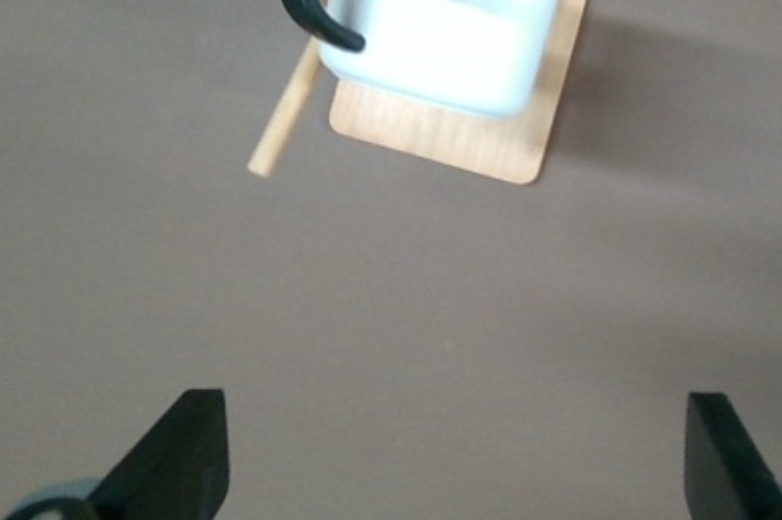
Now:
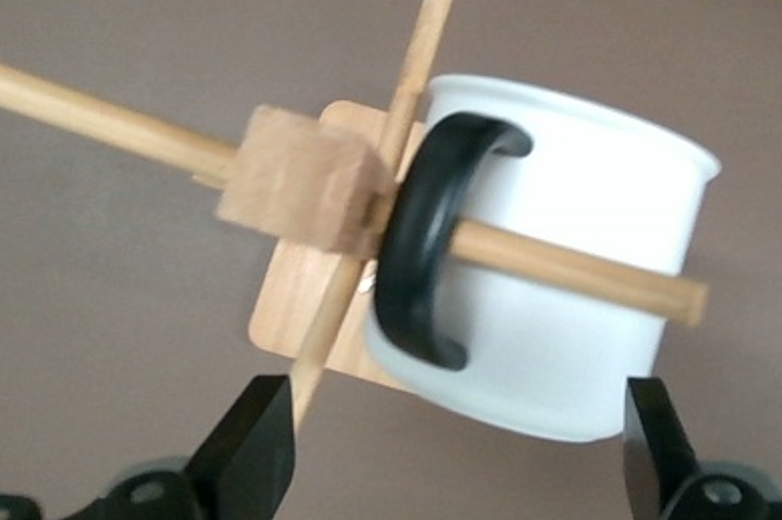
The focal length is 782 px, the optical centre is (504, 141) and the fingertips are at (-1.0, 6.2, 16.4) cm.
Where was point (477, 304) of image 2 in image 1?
[367, 5]
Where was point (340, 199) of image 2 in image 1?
out of view
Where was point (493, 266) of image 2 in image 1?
out of view
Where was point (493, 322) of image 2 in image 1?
[382, 19]
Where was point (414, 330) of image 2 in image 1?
[308, 16]
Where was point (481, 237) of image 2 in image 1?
out of view
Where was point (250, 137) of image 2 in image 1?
out of view
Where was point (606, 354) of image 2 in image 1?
[486, 46]
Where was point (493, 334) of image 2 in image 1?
[384, 28]
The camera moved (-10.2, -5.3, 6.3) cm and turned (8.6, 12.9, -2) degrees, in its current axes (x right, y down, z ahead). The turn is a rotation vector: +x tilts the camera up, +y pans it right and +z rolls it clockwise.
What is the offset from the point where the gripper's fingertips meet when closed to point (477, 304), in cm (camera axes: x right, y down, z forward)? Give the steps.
Same point in image 1: (367, 5)
Lens distortion: small
Corrected for the turn = (367, 5) rotated by (-8.6, -12.9, 2) degrees = (181, 111)
Parallax in x = 181 - 477 = -296 px
Pixels from centre = 181 - 504 = -323 px
Depth = (focal length * move right - pixels from centre * move ahead) / parallax = (782 * (-10.2) - (-323) * 6.3) / (-296) = (-7976.4 - (-2034.9)) / (-296) = -5941.5 / (-296) = 20.1 cm
Right of the camera = (x - centre x) * depth / focal length = (477 - 504) * 20.1 / 782 = -0.7 cm
Down from the camera = (y - centre y) * depth / focal length = (304 - 141) * 20.1 / 782 = 4.2 cm
From the fingertips = (right, down, depth) - fingertips = (-0.7, 4.2, 20.1) - (-1.0, 6.2, 16.4) = (0.3, -2.0, 3.7) cm
Would the fingertips close on that exact spot? no
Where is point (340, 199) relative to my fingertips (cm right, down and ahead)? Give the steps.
Same point in image 1: out of view, so can't triangulate
Estimated depth ~ 16.3 cm
Right of the camera = (x - centre x) * depth / focal length = (340 - 504) * 16.3 / 782 = -3.4 cm
Down from the camera = (y - centre y) * depth / focal length = (199 - 141) * 16.3 / 782 = 1.2 cm
From the fingertips = (right, down, depth) - fingertips = (-3.4, 1.2, 16.3) - (-1.0, 6.2, 16.4) = (-2.4, -5.0, -0.1) cm
Would the fingertips close on that exact spot? no
